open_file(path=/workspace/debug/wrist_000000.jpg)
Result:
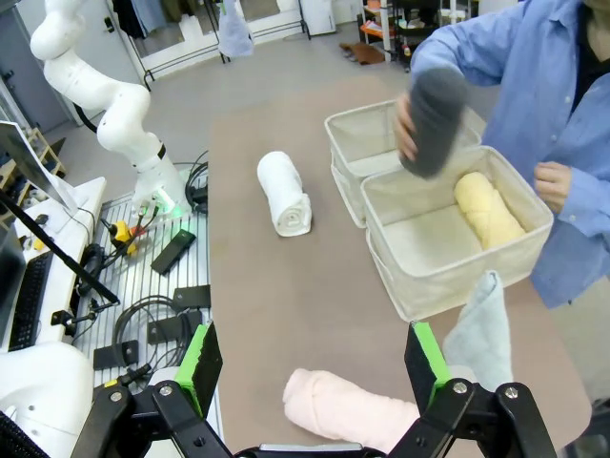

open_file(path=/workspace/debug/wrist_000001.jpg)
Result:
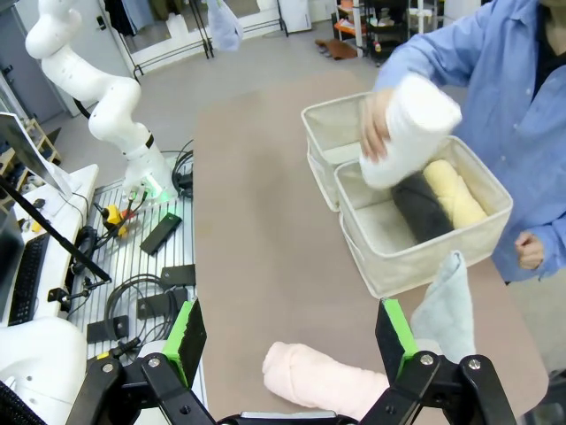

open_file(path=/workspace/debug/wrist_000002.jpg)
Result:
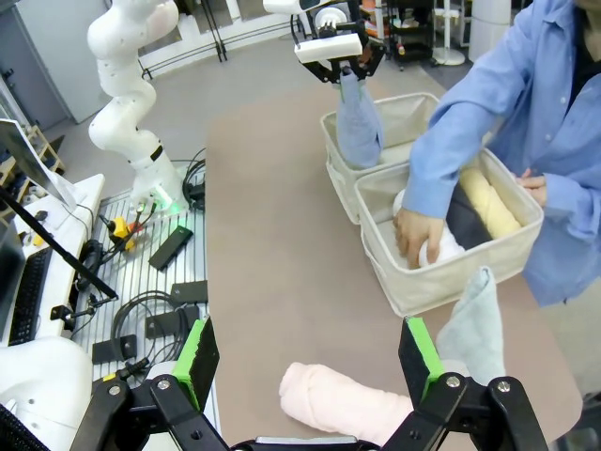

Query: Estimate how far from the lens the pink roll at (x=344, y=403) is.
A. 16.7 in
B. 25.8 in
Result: A. 16.7 in
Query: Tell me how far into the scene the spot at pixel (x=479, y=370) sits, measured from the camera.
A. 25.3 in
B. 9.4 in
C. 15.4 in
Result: C. 15.4 in
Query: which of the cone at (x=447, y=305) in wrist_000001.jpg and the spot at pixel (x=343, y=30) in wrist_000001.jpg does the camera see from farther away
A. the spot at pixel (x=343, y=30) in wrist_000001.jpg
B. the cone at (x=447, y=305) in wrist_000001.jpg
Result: A. the spot at pixel (x=343, y=30) in wrist_000001.jpg
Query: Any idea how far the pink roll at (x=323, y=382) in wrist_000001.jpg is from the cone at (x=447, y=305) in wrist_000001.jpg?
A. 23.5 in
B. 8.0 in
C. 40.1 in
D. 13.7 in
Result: B. 8.0 in
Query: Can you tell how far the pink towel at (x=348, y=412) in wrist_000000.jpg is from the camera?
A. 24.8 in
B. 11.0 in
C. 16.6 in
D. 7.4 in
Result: C. 16.6 in
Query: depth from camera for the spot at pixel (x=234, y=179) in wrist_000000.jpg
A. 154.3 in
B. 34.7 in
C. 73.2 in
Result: B. 34.7 in
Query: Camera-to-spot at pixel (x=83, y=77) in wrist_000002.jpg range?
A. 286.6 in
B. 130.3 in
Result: B. 130.3 in
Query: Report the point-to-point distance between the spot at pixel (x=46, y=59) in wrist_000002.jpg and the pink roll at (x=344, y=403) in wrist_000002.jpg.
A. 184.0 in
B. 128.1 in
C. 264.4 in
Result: A. 184.0 in
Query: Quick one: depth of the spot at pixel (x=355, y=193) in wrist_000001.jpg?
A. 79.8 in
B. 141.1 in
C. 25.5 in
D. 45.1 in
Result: C. 25.5 in
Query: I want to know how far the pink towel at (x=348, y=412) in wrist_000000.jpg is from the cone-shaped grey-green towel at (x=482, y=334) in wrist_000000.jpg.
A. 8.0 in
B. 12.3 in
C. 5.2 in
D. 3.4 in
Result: A. 8.0 in
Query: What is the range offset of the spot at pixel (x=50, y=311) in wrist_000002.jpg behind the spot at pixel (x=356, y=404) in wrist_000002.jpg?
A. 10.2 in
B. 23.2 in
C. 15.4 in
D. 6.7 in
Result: C. 15.4 in
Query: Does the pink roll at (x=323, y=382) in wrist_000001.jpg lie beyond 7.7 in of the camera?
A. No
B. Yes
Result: B. Yes
